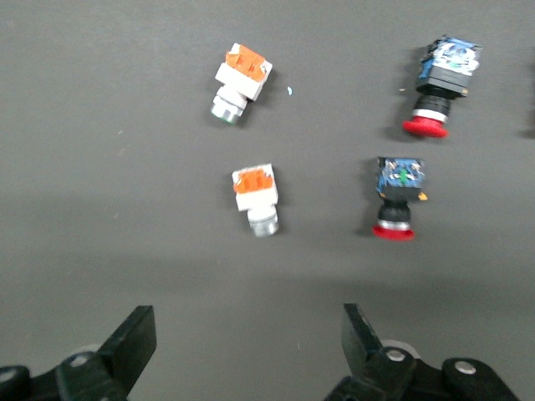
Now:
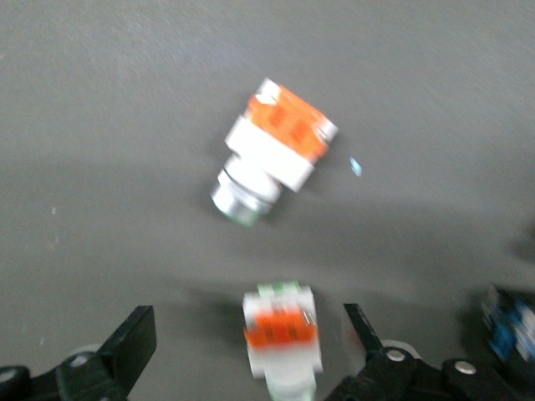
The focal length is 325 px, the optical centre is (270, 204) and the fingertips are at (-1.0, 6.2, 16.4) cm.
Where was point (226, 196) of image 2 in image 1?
[219, 109]
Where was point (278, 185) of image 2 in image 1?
[245, 98]
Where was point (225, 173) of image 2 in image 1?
[217, 96]
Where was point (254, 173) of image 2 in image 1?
[232, 92]
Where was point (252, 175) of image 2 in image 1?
[231, 94]
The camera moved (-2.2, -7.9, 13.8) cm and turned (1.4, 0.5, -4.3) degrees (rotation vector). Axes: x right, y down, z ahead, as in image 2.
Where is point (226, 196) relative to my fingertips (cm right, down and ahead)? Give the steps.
Same point in image 1: (219, 109)
Lens distortion: small
Without the rotation = (219, 109) rotated by (-1.4, -0.5, 4.3) degrees = (223, 114)
Disparity in y = 114 - 196 = -82 px
Pixels from centre = 114 - 204 = -90 px
Depth = (focal length * move down - pixels from centre * move ahead) / disparity = (325 * (-7.9) - (-90) * 13.8) / (-82) = (-2567.5 - (-1242)) / (-82) = -1325.5 / (-82) = 16.2 cm
Right of the camera = (x - centre x) * depth / focal length = (226 - 270) * 16.2 / 325 = -2.2 cm
Down from the camera = (y - centre y) * depth / focal length = (196 - 204) * 16.2 / 325 = -0.4 cm
From the fingertips = (right, down, depth) - fingertips = (-2.2, -0.4, 16.2) - (-1.0, 6.2, 16.4) = (-1.2, -6.6, -0.2) cm
Would the fingertips close on that exact spot? no
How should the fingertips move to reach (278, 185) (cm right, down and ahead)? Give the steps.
Same point in image 1: (245, 98)
Lens distortion: small
Without the rotation = (245, 98) rotated by (-1.4, -0.5, 4.3) degrees = (250, 105)
Disparity in y = 105 - 185 = -80 px
Pixels from centre = 105 - 204 = -99 px
Depth = (focal length * move down - pixels from centre * move ahead) / disparity = (325 * (-7.9) - (-99) * 13.8) / (-80) = (-2567.5 - (-1366.2)) / (-80) = -1201.3 / (-80) = 15.0 cm
Right of the camera = (x - centre x) * depth / focal length = (278 - 270) * 15.0 / 325 = 0.4 cm
Down from the camera = (y - centre y) * depth / focal length = (185 - 204) * 15.0 / 325 = -0.9 cm
From the fingertips = (right, down, depth) - fingertips = (0.4, -0.9, 15.0) - (-1.0, 6.2, 16.4) = (1.4, -7.1, -1.4) cm
Would the fingertips close on that exact spot? no
